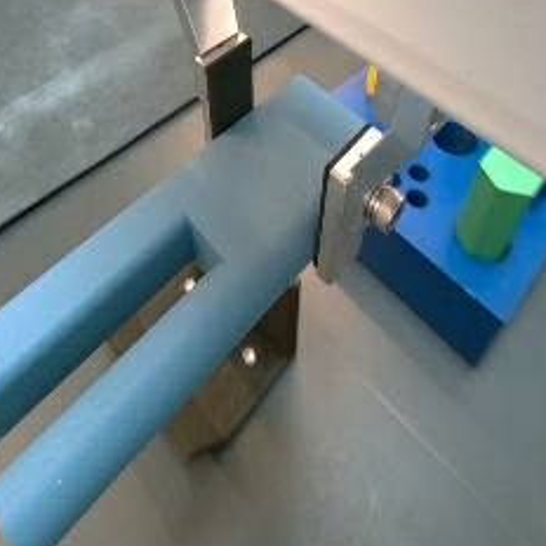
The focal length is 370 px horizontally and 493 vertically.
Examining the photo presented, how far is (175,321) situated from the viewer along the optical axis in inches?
4.38

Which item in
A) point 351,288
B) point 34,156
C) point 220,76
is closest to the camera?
point 220,76

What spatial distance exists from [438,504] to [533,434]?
8.6 centimetres

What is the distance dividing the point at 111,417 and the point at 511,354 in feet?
1.03

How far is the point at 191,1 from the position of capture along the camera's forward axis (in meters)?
0.13

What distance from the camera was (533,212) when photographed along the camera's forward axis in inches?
12.18

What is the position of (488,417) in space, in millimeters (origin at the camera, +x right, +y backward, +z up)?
(161, -277, -81)

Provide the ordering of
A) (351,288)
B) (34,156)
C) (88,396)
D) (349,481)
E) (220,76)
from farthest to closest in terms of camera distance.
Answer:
(34,156) > (351,288) > (349,481) > (220,76) > (88,396)

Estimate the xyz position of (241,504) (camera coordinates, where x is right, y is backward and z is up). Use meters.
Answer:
(-0.022, -0.248, -0.118)

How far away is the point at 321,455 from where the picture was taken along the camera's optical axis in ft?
0.87

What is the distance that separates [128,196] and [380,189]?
0.34 meters

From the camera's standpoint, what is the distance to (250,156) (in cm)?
14.1

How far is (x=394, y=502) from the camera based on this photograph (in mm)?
250

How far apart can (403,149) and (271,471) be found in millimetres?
206

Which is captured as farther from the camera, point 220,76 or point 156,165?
point 156,165

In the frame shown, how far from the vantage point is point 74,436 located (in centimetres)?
9.6

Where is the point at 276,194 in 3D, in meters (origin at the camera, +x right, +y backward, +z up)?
(0.001, -0.133, 0.021)

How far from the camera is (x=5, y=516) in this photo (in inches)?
3.46

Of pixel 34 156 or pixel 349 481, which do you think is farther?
pixel 34 156

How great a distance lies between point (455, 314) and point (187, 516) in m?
0.23

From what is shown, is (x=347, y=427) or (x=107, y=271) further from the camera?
(x=347, y=427)

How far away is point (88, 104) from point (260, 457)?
352 mm

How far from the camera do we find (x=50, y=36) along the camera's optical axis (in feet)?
1.30
